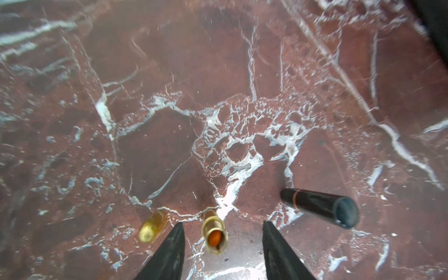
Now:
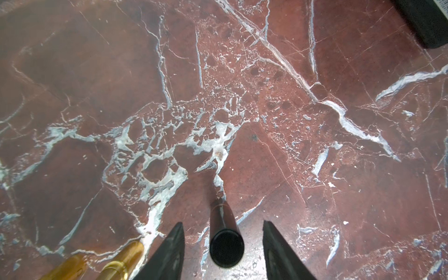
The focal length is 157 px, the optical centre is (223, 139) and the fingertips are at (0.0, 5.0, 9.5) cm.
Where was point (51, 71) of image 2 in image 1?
[162, 51]
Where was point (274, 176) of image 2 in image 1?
[335, 179]
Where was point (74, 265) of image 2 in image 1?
[161, 220]
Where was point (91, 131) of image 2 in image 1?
[187, 106]
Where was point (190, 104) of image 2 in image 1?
[271, 102]
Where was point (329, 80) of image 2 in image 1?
[386, 107]
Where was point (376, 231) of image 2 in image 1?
[421, 249]
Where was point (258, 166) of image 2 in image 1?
[323, 167]
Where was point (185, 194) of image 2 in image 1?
[259, 177]
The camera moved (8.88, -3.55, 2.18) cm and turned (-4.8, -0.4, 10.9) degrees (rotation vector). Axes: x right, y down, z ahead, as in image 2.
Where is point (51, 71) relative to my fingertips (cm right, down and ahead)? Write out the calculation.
Same point in image 1: (162, 51)
Lens distortion: small
Without the rotation = (162, 51) rotated by (4.8, 0.4, -10.9) degrees = (143, 47)
Disparity in x = 143 − 51 = 92 px
Pixels from centre = 143 − 223 = -80 px
Depth = (focal length × move right − pixels from centre × move ahead) ÷ disparity = (157 × 8.88 − (-80) × 2.18) ÷ 92 = (1394.16 − (-174.4)) ÷ 92 = 1568.56 ÷ 92 = 17.0 cm
Right of the camera ≈ -18.7 cm
Down from the camera ≈ -6.9 cm
From the fingertips = (right, down, depth) − fingertips = (-18.7, -6.9, 17.0) − (0.0, 5.0, 9.5) = (-18.7, -11.9, 7.5) cm
Would closing now pinch that exact spot? no
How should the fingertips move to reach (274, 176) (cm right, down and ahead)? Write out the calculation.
Same point in image 1: (335, 179)
Lens distortion: small
Without the rotation = (335, 179) rotated by (4.8, 0.4, -10.9) degrees = (340, 144)
Disparity in x = 340 − 274 = 66 px
Pixels from centre = 340 − 223 = 117 px
Depth = (focal length × move right − pixels from centre × move ahead) ÷ disparity = (157 × 8.88 − 117 × 2.18) ÷ 66 = (1394.16 − 255.06) ÷ 66 = 1139.1 ÷ 66 = 17.3 cm
Right of the camera ≈ 5.6 cm
Down from the camera ≈ 3.8 cm
From the fingertips = (right, down, depth) − fingertips = (5.6, 3.8, 17.3) − (0.0, 5.0, 9.5) = (5.6, -1.2, 7.8) cm
Would closing now pinch that exact spot? no
